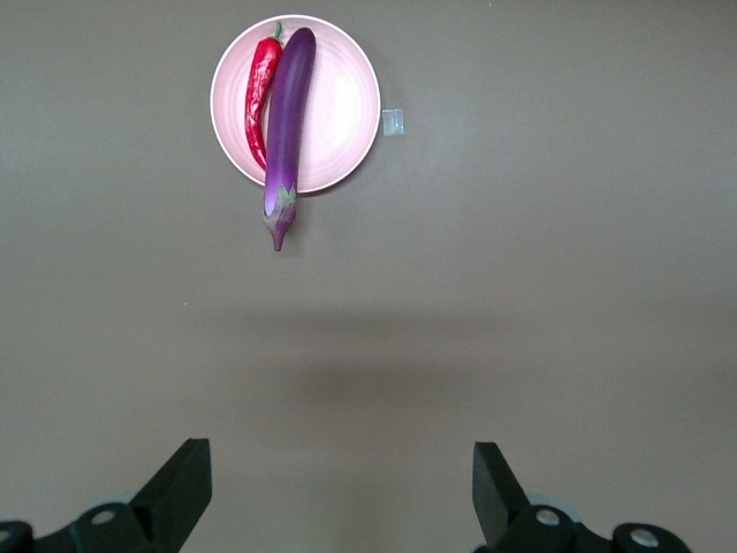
remaining TCP advance to the purple eggplant at pixel (293, 77): 35.1 centimeters
the purple eggplant at pixel (293, 77) above/below tool axis (wrist cam): up by 25.8 centimeters
the purple eggplant at pixel (293, 77) L/R of the gripper: left
